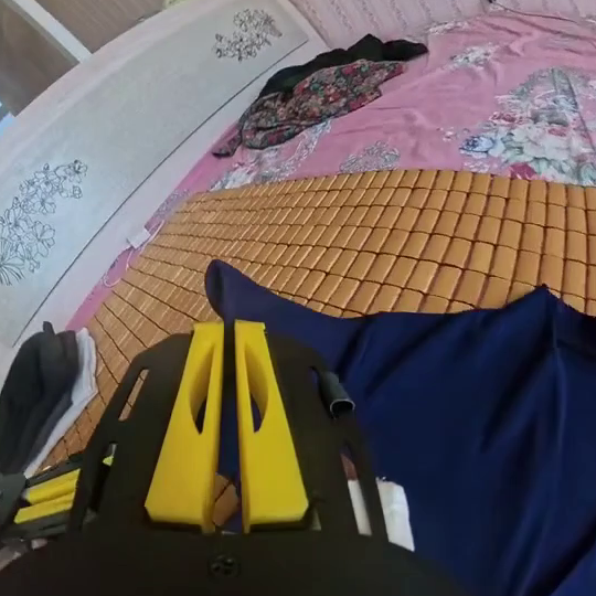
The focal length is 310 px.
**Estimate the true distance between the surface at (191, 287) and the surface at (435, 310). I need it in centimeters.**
about 33.1cm

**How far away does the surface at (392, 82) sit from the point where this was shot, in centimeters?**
about 58.1cm

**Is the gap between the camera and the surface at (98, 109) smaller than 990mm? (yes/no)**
yes

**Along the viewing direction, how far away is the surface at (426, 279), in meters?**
about 0.258m

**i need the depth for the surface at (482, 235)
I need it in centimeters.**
about 25.7cm

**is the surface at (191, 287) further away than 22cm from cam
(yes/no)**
yes

